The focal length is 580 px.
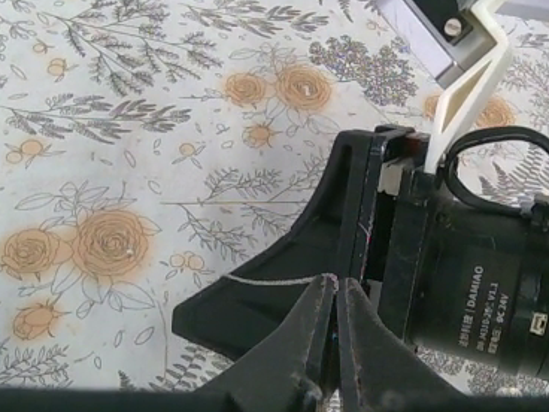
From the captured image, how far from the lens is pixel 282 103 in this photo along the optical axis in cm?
40.4

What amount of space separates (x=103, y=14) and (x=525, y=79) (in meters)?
0.33

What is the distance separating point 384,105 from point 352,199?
25.0 centimetres

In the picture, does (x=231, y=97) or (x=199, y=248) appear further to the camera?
(x=231, y=97)

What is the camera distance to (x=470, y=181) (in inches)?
15.72

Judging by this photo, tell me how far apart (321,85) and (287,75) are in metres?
0.03

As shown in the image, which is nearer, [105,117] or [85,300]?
[85,300]

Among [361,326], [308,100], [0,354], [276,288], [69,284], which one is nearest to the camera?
[361,326]

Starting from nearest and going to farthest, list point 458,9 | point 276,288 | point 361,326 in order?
1. point 361,326
2. point 458,9
3. point 276,288

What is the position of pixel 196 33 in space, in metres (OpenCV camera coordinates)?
(-0.054, -0.121, 0.421)

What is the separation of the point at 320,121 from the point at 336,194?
0.21 meters

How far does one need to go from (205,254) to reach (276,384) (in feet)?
0.86

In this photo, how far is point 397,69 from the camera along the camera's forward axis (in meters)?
0.44

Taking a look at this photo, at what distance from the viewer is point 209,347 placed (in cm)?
23.9

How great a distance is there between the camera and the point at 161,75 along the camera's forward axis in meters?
0.40

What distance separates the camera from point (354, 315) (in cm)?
11.5

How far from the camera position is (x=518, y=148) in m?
0.42

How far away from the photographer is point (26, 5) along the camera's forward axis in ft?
1.34

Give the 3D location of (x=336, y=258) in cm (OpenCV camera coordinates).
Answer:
(2.1, 1.8, 19.2)

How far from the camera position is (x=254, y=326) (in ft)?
0.77

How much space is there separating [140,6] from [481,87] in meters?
0.31

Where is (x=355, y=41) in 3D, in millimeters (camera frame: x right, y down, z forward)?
(63, -127, 445)

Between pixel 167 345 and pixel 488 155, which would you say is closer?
pixel 167 345
